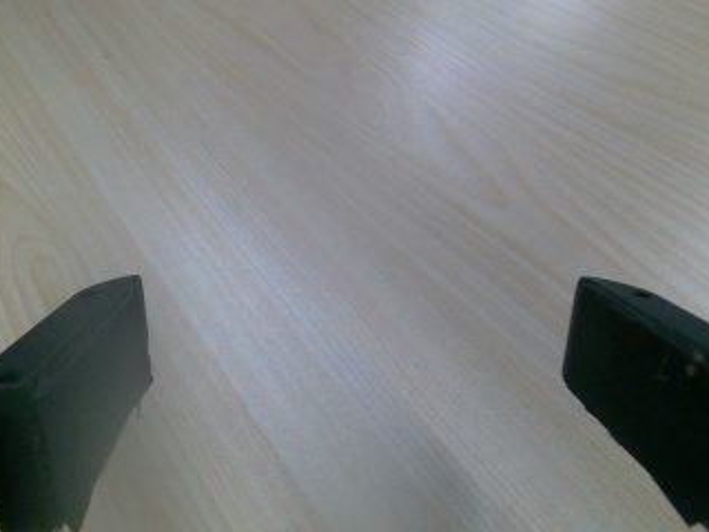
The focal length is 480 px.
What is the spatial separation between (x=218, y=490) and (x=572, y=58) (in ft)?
0.874

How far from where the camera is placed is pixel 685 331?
0.078 metres

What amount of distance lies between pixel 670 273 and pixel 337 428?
13.8 centimetres

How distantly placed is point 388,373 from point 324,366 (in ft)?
0.069

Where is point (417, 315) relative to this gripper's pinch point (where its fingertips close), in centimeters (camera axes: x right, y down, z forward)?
(2.3, 1.1, 5.8)

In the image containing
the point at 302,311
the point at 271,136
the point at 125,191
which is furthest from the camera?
the point at 271,136

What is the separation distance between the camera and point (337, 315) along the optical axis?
0.168 meters

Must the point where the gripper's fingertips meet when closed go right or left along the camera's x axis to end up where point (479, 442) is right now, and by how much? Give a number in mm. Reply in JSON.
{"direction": "right", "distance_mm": 38}

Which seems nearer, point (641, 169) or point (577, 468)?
point (577, 468)

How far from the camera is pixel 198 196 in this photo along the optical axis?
195 mm

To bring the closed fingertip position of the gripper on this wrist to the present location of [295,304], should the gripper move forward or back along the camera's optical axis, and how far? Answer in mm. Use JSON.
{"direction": "forward", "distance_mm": 57}

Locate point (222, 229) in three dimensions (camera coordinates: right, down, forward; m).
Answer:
(-0.052, -0.014, 0.186)

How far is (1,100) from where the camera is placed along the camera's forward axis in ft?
0.738

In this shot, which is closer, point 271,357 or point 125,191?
point 271,357

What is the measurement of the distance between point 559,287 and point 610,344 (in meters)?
0.097

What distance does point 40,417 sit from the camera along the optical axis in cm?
5.7

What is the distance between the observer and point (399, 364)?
0.160 meters

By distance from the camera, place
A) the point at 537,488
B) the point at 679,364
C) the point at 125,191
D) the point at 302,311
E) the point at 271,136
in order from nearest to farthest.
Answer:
the point at 679,364 → the point at 537,488 → the point at 302,311 → the point at 125,191 → the point at 271,136

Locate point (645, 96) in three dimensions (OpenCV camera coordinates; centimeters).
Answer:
(14.3, -8.4, 24.9)

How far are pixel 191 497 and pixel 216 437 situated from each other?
0.057 feet

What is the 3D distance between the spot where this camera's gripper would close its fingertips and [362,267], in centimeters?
6.9

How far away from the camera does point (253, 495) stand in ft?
0.438

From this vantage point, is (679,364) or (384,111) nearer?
(679,364)

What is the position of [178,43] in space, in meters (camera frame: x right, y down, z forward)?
(-0.098, -0.124, 0.258)

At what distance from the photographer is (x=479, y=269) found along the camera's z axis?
18.4 centimetres

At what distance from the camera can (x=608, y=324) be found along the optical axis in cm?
9.0

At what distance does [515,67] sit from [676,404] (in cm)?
22.3
